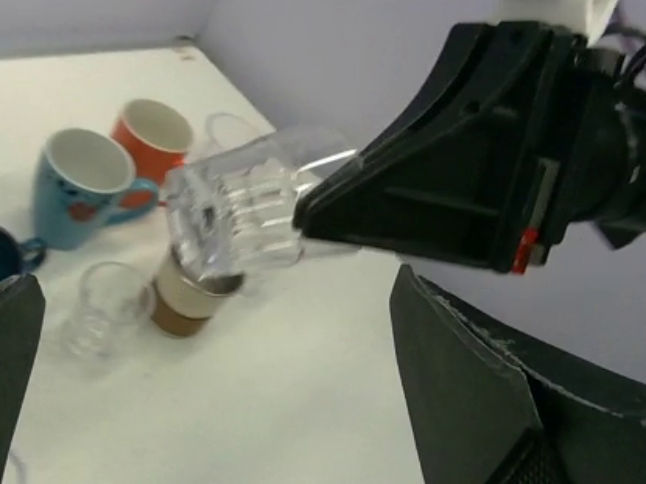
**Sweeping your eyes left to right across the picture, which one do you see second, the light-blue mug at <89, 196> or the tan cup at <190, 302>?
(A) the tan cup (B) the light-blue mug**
(A)

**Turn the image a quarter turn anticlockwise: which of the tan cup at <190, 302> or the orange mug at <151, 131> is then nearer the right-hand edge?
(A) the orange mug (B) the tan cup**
(B)

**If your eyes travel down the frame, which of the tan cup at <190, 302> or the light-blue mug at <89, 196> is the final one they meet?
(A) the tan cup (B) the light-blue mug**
(A)

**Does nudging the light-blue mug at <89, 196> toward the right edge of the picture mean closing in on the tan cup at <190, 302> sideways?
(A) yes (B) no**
(A)

